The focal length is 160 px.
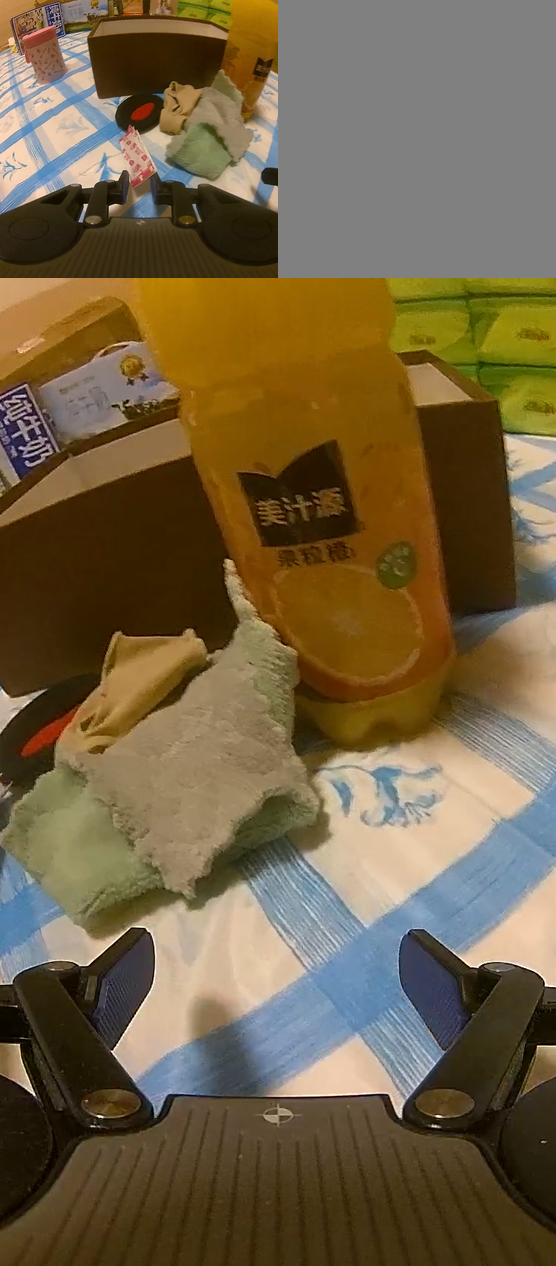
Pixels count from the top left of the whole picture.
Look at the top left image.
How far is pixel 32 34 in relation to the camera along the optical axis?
0.858 feet

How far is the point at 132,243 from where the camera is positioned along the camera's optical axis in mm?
47

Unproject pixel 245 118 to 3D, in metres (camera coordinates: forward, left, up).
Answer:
(0.242, -0.194, 0.036)

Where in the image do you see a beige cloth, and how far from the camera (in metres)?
(177, 107), 0.229 metres

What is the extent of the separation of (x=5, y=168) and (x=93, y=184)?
0.16m

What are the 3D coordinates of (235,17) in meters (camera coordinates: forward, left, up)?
(0.147, -0.139, 0.175)

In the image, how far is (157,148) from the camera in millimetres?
215

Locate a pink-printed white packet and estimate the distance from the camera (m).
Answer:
(137, 158), 0.148 m

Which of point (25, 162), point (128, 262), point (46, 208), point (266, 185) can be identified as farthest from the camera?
point (25, 162)

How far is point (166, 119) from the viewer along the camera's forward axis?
0.22 m

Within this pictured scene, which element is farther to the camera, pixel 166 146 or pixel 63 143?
pixel 63 143

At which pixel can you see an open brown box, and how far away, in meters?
(155, 63), 0.240 meters

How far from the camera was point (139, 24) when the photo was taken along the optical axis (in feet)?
1.22

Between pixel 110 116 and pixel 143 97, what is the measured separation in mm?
64

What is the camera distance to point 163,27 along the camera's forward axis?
38.4 centimetres

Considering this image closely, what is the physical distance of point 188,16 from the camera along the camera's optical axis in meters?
0.50

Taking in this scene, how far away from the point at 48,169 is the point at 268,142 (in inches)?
14.10

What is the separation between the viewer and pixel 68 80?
0.34 meters

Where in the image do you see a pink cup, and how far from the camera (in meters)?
(44, 56), 0.289 meters

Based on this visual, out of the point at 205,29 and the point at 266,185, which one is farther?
the point at 205,29

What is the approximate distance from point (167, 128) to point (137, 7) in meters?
0.74
